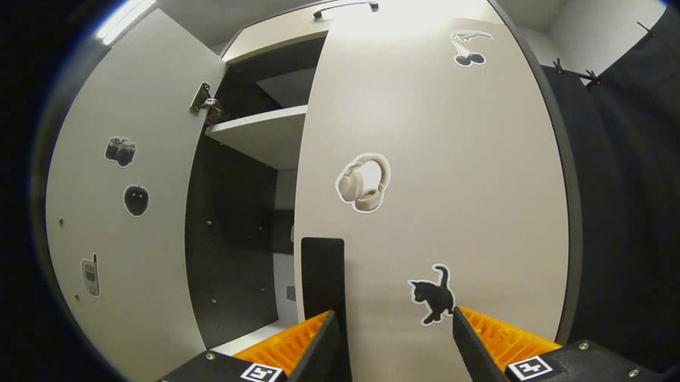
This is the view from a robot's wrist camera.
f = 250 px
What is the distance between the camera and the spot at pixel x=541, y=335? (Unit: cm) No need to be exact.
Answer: 12 centimeters.
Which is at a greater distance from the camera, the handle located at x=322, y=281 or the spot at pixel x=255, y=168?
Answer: The spot at pixel x=255, y=168.
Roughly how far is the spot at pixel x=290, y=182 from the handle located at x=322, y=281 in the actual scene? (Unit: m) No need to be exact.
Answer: 0.47 meters.
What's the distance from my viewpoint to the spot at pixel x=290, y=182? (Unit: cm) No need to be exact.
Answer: 61 centimeters.
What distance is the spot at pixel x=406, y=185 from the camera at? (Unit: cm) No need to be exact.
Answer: 20 centimeters.
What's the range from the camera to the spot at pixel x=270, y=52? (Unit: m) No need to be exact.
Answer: 0.36 meters.
